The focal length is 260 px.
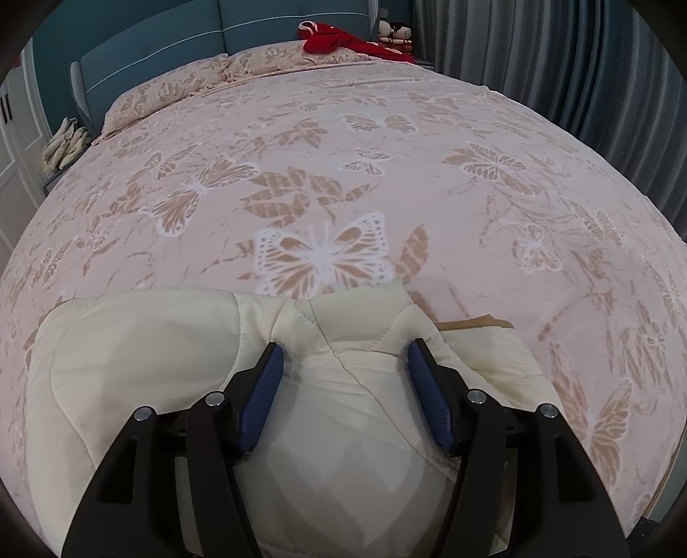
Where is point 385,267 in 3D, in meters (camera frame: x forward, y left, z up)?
(0.183, -0.030, 0.008)

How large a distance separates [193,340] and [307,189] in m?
0.172

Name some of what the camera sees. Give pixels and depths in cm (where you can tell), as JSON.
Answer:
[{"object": "bed", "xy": [386, 171], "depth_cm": 26.4}, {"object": "teal headboard", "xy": [214, 43]}]

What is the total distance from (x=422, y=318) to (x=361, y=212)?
11.1 cm

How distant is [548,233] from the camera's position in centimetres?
20.3

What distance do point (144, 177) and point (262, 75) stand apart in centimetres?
85.0

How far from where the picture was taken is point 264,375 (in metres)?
0.100

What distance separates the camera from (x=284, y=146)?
1.041 feet

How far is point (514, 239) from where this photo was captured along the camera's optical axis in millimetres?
198

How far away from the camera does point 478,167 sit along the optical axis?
0.919ft

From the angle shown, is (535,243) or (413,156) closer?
(535,243)

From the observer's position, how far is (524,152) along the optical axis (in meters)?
0.330

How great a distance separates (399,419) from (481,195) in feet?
0.755

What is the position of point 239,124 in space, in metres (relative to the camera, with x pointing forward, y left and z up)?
(0.406, 0.195, 0.288)

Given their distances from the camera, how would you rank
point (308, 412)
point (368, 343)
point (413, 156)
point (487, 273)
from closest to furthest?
point (308, 412)
point (368, 343)
point (487, 273)
point (413, 156)

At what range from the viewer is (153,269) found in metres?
0.192

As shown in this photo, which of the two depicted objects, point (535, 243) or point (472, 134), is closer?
point (535, 243)

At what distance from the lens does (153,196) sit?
0.275 meters
